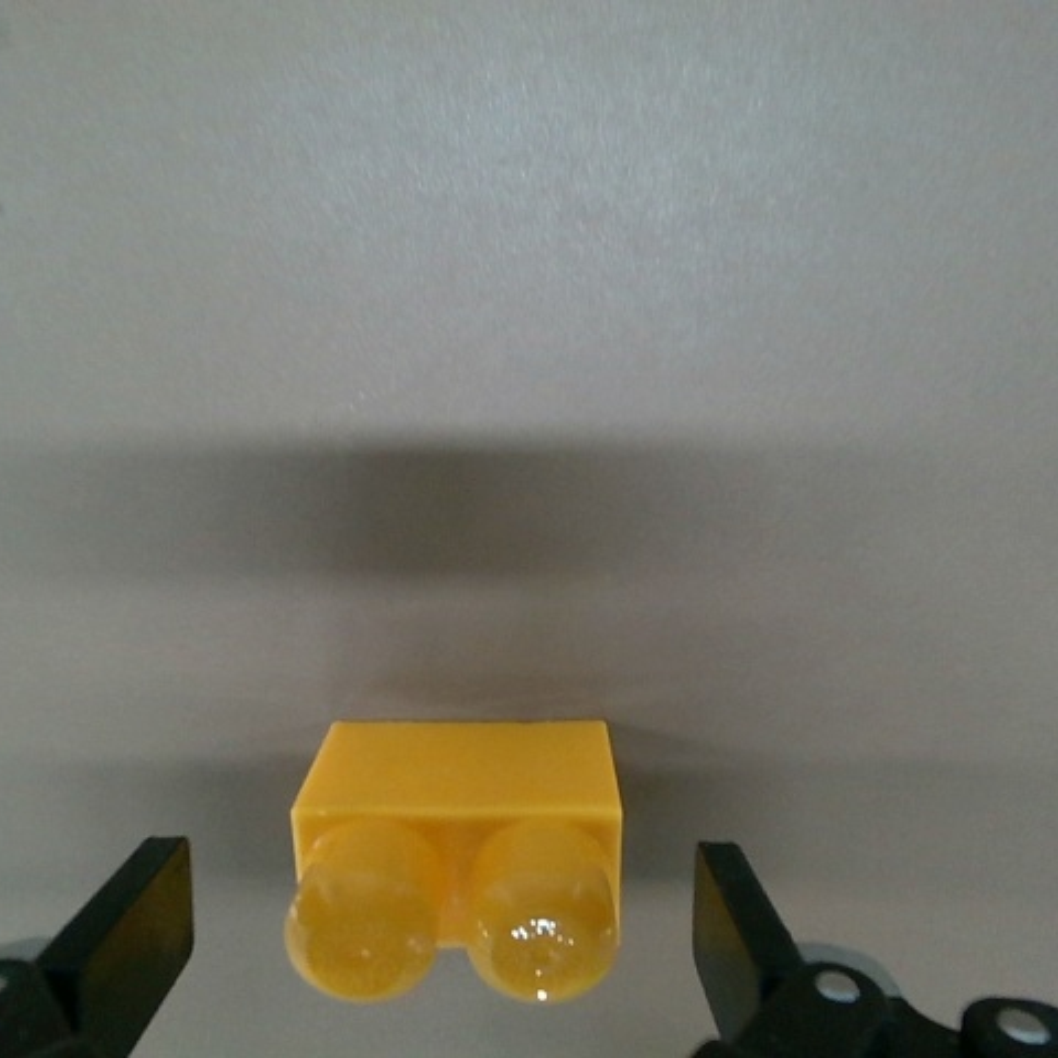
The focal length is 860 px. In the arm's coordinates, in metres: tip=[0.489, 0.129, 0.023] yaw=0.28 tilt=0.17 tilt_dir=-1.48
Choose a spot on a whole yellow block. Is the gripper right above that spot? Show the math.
Whole yellow block: at (457, 858)
Where the gripper would land: (447, 861)
Offset right in the image ≈ 0.002 m
Offset up in the image ≈ 0.005 m
Image right, in the arm's axes = (cos(yaw), sin(yaw)) = (cos(0.28), sin(0.28)) = (0.961, 0.276)
Image up, in the arm's axes = (-sin(yaw), cos(yaw)) = (-0.276, 0.961)
Move = offset right × image right + offset up × image up = 0.002 × (0.961, 0.276) + 0.005 × (-0.276, 0.961) = (0.001, 0.005) m
New position = tip + move = (0.489, 0.129) + (0.001, 0.005) = (0.490, 0.134) m
Length of the move = √(0.001² + 0.005²) = 0.005 m
Lined up (within 0.02 m)? 0.005 < 0.02, so yes
